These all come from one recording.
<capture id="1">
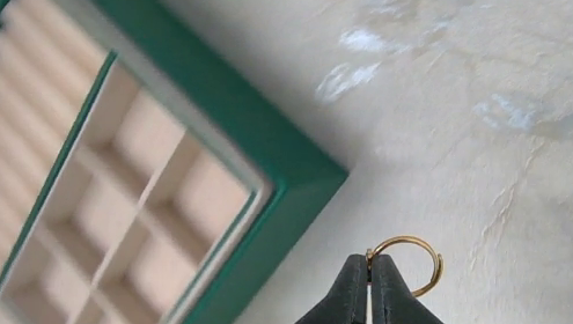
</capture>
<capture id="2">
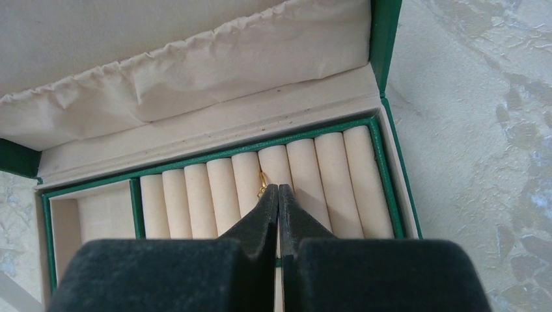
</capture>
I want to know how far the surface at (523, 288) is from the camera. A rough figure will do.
about 18 cm
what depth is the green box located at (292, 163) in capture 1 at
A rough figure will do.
about 21 cm
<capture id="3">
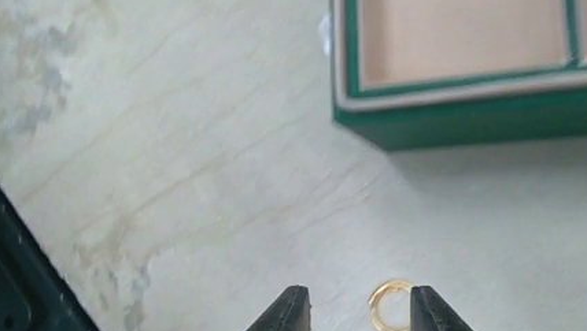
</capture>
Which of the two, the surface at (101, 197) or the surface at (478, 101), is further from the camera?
the surface at (101, 197)
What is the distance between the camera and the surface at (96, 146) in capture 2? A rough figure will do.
about 18 cm
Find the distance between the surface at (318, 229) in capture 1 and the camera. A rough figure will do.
about 25 cm
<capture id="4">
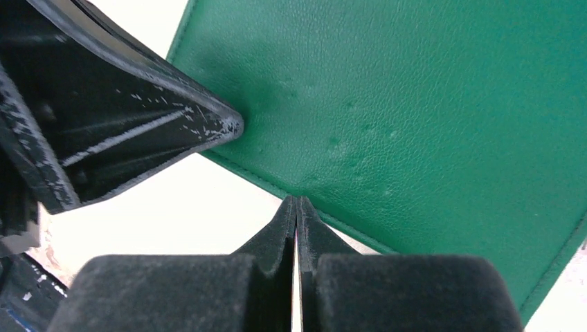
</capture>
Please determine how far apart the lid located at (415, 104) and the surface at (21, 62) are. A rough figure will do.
about 15 cm
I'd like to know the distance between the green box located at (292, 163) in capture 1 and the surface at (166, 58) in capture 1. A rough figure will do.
about 7 cm
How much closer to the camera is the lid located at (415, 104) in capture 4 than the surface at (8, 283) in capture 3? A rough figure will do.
16 cm
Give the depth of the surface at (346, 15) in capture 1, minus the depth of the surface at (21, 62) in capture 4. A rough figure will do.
15 cm
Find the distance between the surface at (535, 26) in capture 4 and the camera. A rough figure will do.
about 13 cm
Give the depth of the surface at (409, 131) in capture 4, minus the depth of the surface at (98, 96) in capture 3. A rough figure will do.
-17 cm
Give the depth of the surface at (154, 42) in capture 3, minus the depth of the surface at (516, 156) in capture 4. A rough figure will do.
17 cm
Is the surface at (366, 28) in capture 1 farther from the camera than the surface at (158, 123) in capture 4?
yep
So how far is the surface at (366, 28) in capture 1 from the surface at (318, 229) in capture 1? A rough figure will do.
about 10 cm
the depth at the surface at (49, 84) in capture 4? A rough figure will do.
about 9 cm
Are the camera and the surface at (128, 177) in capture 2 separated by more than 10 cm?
yep
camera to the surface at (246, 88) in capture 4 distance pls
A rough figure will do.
about 16 cm
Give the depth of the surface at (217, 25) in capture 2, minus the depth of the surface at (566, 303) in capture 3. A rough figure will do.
-9 cm
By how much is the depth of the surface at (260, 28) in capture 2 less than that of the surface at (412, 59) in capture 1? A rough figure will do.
10 cm
